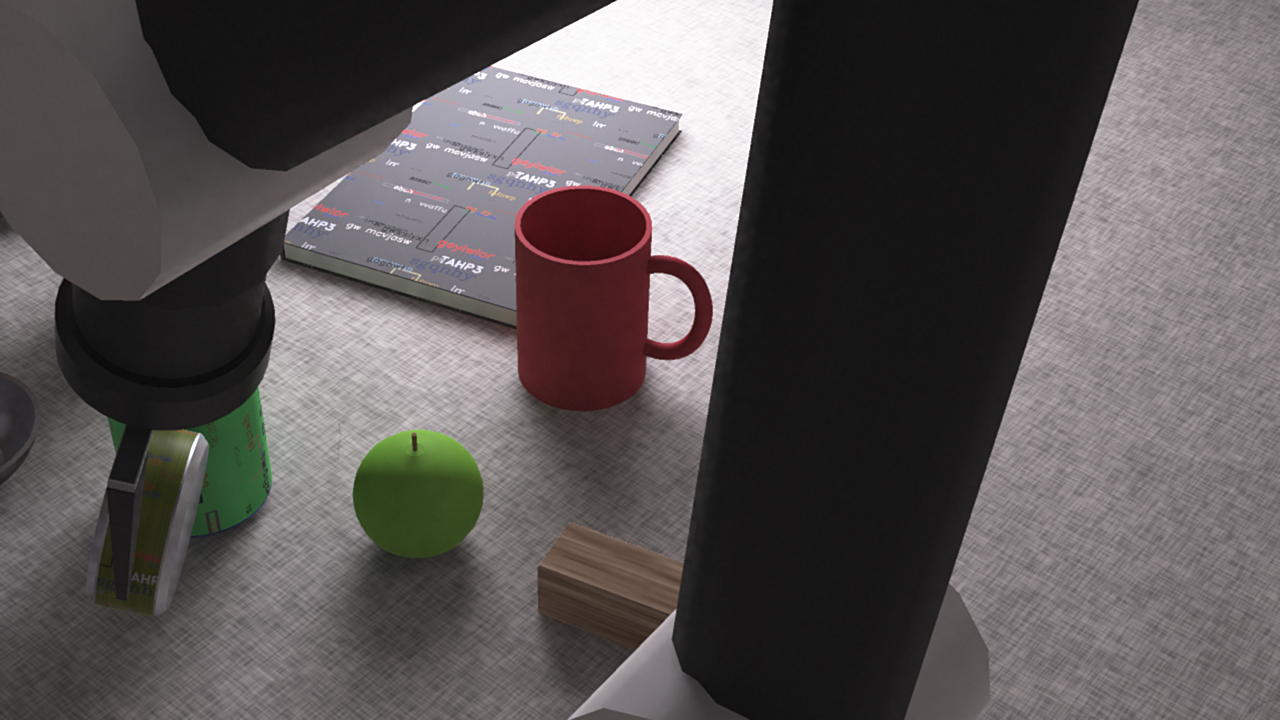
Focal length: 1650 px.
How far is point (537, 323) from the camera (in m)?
0.893
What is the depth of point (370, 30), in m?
0.409
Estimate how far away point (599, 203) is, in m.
0.917
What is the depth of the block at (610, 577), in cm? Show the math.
Real size ≈ 4.6 cm
Edge pixels: (590, 632), (624, 541)
Size in the image = √((624 - 590)² + (632 - 541)²) = 97 px
Distance = focal length · real size / size in the image = 1650 · 4.6 / 97 = 78.2 cm
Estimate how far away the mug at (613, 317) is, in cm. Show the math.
Real size ≈ 11.9 cm
Edge pixels: (611, 189), (616, 404)
Size in the image = √((616 - 611)² + (404 - 189)²) = 215 px
Distance = focal length · real size / size in the image = 1650 · 11.9 / 215 = 91.3 cm
